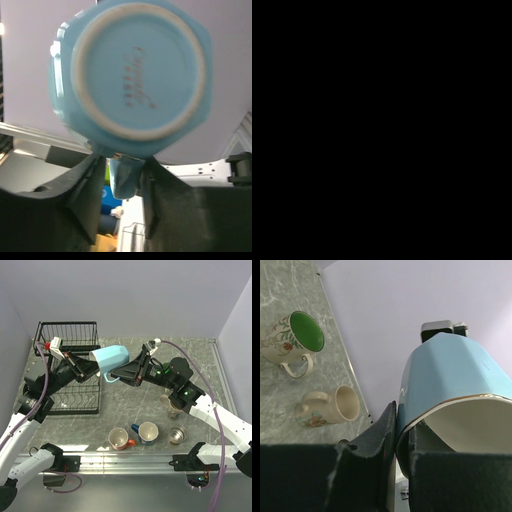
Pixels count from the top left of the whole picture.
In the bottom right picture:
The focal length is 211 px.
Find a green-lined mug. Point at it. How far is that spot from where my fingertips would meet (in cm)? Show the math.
Where the fingertips would meet: at (406, 409), depth ≈ 14.9 cm
Green-lined mug: at (292, 340), depth ≈ 46.1 cm
Ahead = object depth - fingertip depth = 46.1 - 14.9 = 31.2 cm
Right of the fingertips ≈ -26.5 cm
Down from the fingertips ≈ -11.5 cm
Total distance = sqrt(ahead^2 + right^2 + down^2) = sqrt(31.2^2 + (-26.5)^2 + (-11.5)^2) = 42.5 cm
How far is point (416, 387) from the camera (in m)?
0.124
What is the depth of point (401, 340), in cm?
82.7
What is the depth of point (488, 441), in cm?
15.2
